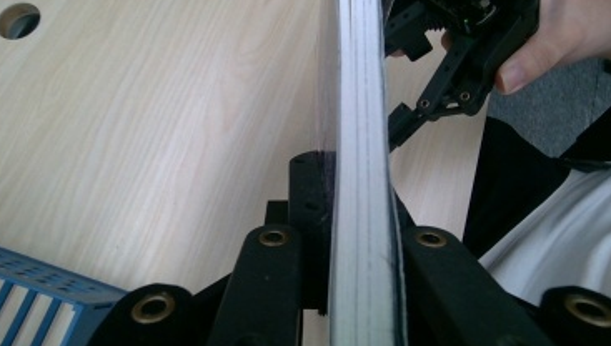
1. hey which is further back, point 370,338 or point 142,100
point 142,100
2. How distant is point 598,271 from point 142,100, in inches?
about 17.2 inches
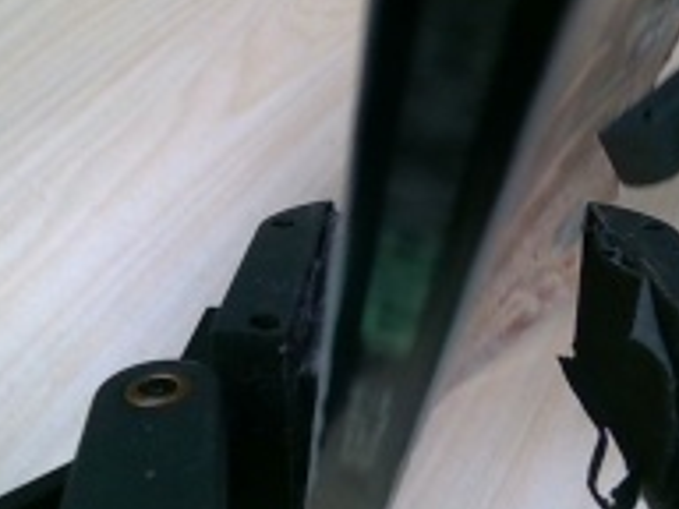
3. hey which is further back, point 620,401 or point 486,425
point 486,425
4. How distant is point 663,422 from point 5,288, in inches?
about 9.4 inches
